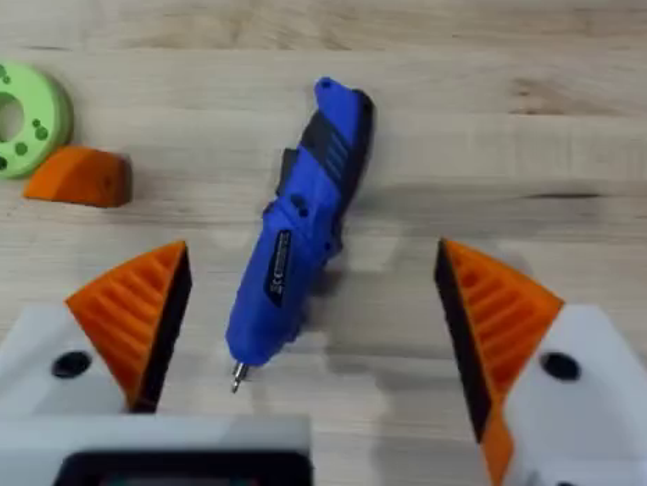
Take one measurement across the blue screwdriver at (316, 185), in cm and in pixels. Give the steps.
Actual size ≈ 19.5 cm
Edges: (258, 365), (348, 88)
Size in pixels = sqrt((348 - 258)^2 + (365 - 88)^2) = 291 px
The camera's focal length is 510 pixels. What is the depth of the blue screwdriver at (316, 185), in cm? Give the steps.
Depth = focal length * actual size / size in pixels = 510 * 19.5 / 291 = 34.2 cm
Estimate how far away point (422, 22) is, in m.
0.372
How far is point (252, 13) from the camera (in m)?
0.382
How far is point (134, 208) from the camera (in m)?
0.387
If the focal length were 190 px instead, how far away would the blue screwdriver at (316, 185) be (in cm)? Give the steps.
Depth = focal length * actual size / size in pixels = 190 * 19.5 / 291 = 12.7 cm
